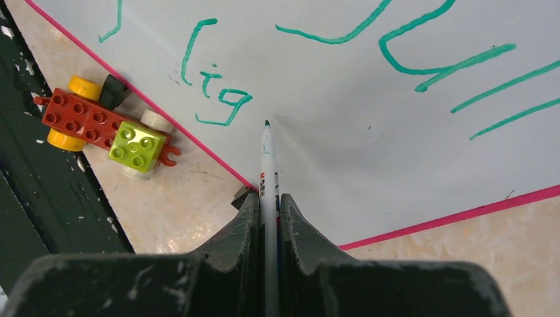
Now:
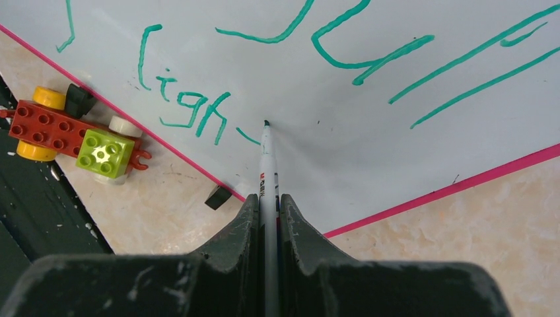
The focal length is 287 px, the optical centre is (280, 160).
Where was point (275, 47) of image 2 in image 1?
[336, 48]
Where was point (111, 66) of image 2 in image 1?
[154, 59]
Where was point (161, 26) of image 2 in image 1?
[216, 21]
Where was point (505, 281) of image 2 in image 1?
[527, 303]
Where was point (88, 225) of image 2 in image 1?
[109, 219]
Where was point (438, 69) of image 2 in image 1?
[513, 79]
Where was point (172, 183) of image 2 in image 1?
[197, 182]
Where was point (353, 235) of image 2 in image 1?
[376, 246]
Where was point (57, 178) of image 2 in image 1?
[82, 169]
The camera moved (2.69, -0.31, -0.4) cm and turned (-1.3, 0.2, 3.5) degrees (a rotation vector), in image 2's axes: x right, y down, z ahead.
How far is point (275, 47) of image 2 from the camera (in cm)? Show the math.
In image 1: (336, 48)
Lens distortion: small
Without the rotation = (336, 48) rotated by (1.3, -0.2, -3.5) degrees = (328, 37)
Parallax in x = 328 - 275 = 53 px
Pixels from centre = 328 - 280 = 48 px
Depth = (focal length * move right - pixels from centre * move ahead) / parallax = (287 * 2.69 - 48 * (-0.4)) / 53 = (772.03 - (-19.2)) / 53 = 791.23 / 53 = 14.9 cm
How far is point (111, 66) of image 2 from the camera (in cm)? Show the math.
In image 1: (154, 59)
Lens distortion: small
Without the rotation = (154, 59) rotated by (1.3, -0.2, -3.5) degrees = (146, 59)
Parallax in x = 146 - 111 = 35 px
Pixels from centre = 146 - 280 = -134 px
Depth = (focal length * move right - pixels from centre * move ahead) / parallax = (287 * 2.69 - (-134) * (-0.4)) / 35 = (772.03 - 53.6) / 35 = 718.43 / 35 = 20.5 cm
